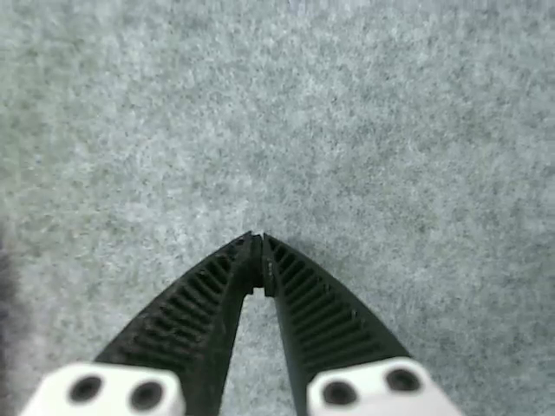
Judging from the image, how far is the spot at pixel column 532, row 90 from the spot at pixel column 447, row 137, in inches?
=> Around 1.2 in.
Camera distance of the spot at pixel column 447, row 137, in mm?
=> 128 mm, roughly.
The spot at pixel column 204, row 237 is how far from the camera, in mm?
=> Its depth is about 133 mm.
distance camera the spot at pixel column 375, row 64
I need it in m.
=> It's 0.124 m away.
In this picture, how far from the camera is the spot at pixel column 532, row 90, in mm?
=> It's 126 mm away.
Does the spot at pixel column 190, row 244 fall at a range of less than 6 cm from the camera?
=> no
